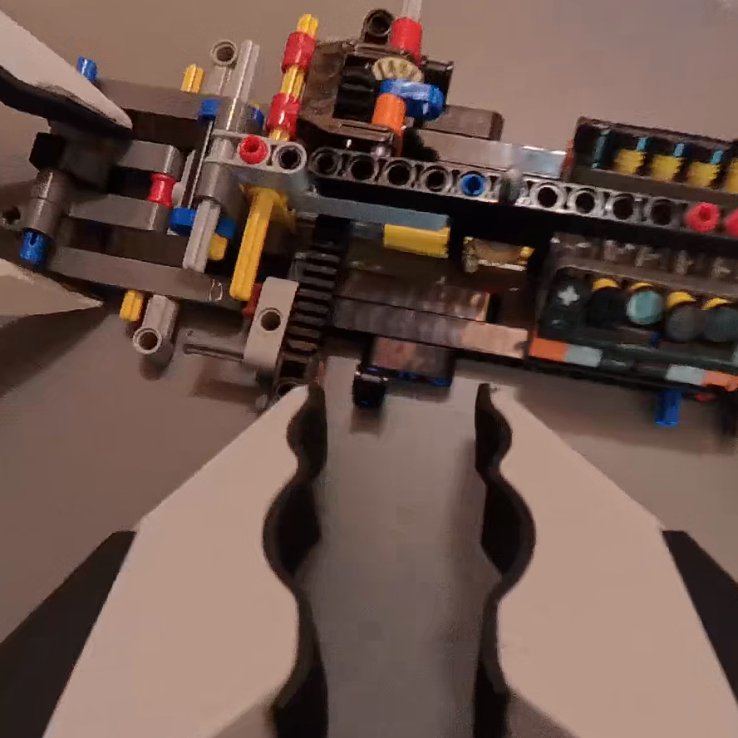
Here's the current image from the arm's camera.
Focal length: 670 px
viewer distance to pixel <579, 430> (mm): 164
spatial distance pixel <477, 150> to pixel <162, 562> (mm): 127
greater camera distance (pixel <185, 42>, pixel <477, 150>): pixel <185, 42>
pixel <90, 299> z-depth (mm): 180
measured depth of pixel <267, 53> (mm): 207
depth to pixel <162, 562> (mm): 86
